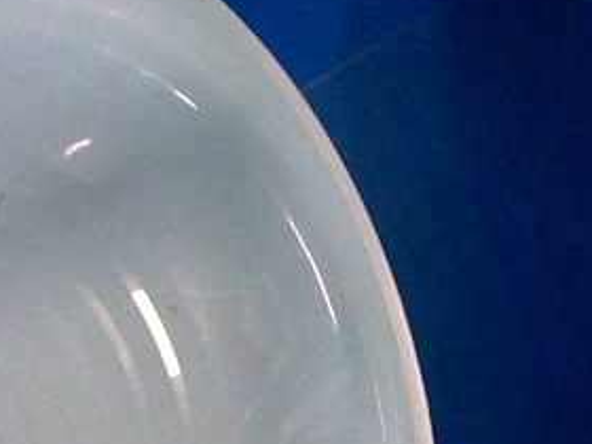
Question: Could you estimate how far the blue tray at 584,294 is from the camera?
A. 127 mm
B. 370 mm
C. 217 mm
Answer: B

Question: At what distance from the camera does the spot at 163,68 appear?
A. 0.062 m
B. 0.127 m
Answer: B

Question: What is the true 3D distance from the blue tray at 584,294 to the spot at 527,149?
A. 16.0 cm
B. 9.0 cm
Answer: B

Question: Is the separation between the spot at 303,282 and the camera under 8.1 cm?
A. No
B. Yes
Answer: A

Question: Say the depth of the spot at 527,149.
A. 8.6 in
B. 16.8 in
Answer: B

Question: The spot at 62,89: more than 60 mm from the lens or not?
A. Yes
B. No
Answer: A

